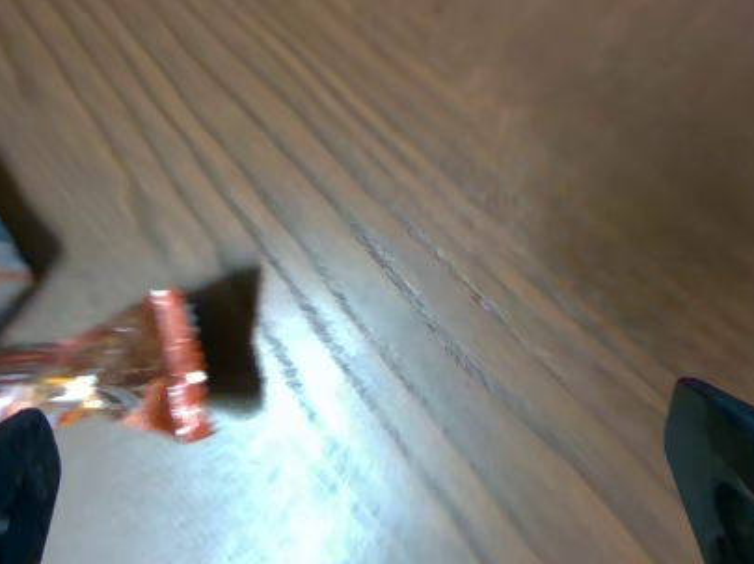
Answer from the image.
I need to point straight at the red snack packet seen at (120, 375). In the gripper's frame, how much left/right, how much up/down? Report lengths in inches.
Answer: left 2.9 inches; down 2.2 inches
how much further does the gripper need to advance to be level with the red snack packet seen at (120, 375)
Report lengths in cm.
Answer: around 8.6 centimeters
